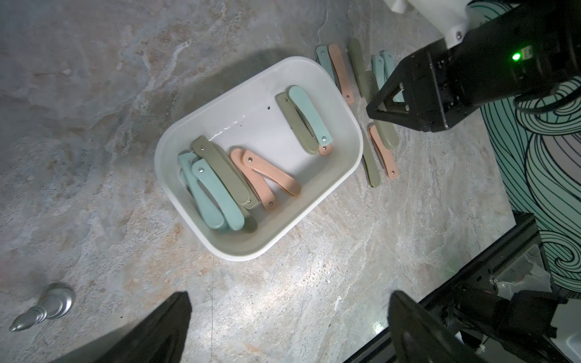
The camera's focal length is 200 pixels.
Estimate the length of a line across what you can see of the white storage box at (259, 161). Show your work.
Real size: about 24.4 cm
Opposite edges: (179, 212), (348, 107)
Size in pixels = sqrt((348 - 179)^2 + (212 - 107)^2) = 199 px
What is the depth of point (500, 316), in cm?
32.8
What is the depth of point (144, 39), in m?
0.27
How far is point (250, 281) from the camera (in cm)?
28.7
